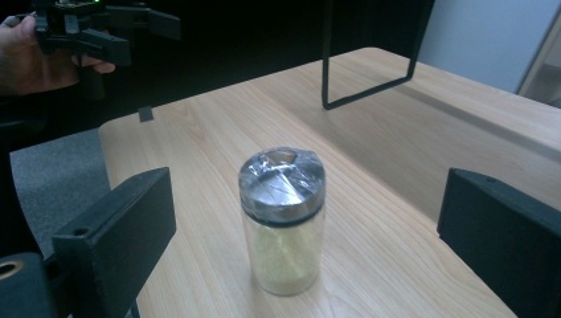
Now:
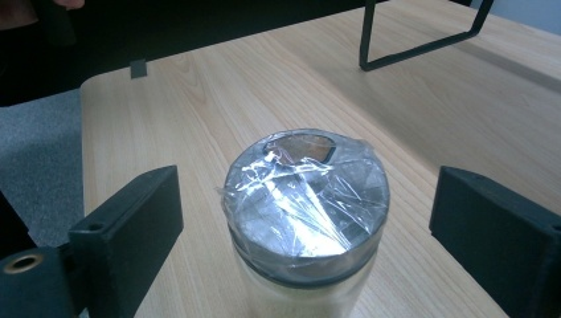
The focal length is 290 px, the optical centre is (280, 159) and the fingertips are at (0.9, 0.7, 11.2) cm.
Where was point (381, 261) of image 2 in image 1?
[340, 240]
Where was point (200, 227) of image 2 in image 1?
[209, 227]
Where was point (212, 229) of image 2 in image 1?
[219, 228]
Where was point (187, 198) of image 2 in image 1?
[197, 208]
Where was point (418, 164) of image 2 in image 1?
[366, 176]
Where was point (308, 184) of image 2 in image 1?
[283, 174]
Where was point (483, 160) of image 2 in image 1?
[411, 170]
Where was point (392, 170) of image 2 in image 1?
[346, 180]
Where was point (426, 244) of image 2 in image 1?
[370, 227]
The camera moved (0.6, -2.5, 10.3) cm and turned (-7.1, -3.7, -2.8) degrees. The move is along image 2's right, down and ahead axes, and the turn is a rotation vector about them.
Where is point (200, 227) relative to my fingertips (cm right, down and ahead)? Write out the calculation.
In image 1: (209, 227)
Lens distortion: small
Without the rotation = (209, 227) rotated by (7.1, 3.7, 2.8) degrees = (228, 186)
Parallax in y = 186 − 227 = -41 px
Pixels from centre = 186 − 159 = 27 px
Depth = (focal length × move down − pixels from centre × move ahead) / parallax = (290 × (-2.5) − 27 × 10.3) / (-41) = (-725 − 278.1) / (-41) = -1003.1 / (-41) = 24.5 cm
Right of the camera = (x − centre x) × depth / focal length = (200 − 280) × 24.5 / 290 = -6.8 cm
Down from the camera = (y − centre y) × depth / focal length = (227 − 159) × 24.5 / 290 = 5.7 cm
From the fingertips = (right, down, depth) − fingertips = (-6.8, 5.7, 24.5) − (0.9, 0.7, 11.2) = (-7.7, 5.0, 13.3) cm
Would closing now pinch that exact spot? no
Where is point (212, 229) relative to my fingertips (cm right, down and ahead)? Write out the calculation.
In image 1: (219, 228)
Lens distortion: small
Without the rotation = (219, 228) rotated by (7.1, 3.7, 2.8) degrees = (237, 188)
Parallax in y = 188 − 229 = -41 px
Pixels from centre = 188 − 159 = 29 px
Depth = (focal length × move down − pixels from centre × move ahead) / parallax = (290 × (-2.5) − 29 × 10.3) / (-41) = (-725 − 298.7) / (-41) = -1023.7 / (-41) = 25.0 cm
Right of the camera = (x − centre x) × depth / focal length = (212 − 280) × 25.0 / 290 = -5.9 cm
Down from the camera = (y − centre y) × depth / focal length = (229 − 159) × 25.0 / 290 = 6.0 cm
From the fingertips = (right, down, depth) − fingertips = (-5.9, 6.0, 25.0) − (0.9, 0.7, 11.2) = (-6.8, 5.3, 13.8) cm
Would closing now pinch that exact spot? no
